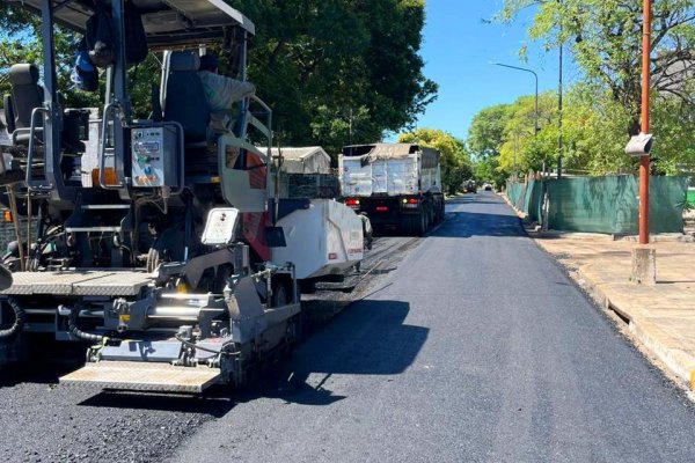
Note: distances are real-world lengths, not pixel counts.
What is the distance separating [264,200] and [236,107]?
3.44 ft

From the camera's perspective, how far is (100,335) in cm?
570

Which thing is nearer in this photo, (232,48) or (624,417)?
(624,417)

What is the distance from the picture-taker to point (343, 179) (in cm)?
2525

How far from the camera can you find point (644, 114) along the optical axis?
1227 centimetres

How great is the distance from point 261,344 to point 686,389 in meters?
3.78

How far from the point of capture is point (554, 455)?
4578mm

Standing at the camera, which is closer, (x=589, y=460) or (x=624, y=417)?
(x=589, y=460)

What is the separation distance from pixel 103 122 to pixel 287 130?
1780 centimetres

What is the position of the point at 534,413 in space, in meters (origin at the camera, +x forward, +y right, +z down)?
(5.40, 1.46, 1.42)

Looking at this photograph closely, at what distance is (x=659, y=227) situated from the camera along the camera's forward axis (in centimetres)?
2183

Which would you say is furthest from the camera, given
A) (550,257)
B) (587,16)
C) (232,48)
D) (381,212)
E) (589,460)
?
(381,212)

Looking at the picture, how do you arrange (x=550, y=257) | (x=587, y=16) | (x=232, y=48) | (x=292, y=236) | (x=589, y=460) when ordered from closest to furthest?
(x=589, y=460) < (x=232, y=48) < (x=292, y=236) < (x=550, y=257) < (x=587, y=16)

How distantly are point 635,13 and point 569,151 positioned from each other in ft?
26.8

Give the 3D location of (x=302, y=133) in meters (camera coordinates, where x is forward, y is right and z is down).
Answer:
(24.42, -1.57, -3.45)

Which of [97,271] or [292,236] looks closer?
[97,271]

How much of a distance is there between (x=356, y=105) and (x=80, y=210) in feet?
79.6

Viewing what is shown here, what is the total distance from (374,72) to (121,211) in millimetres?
23994

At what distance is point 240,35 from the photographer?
7180 millimetres

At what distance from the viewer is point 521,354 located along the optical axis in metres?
7.27

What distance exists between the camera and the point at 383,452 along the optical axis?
4621 millimetres

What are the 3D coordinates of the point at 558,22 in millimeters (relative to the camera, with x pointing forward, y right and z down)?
(21359, 6521, -6449)

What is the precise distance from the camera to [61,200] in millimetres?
6117
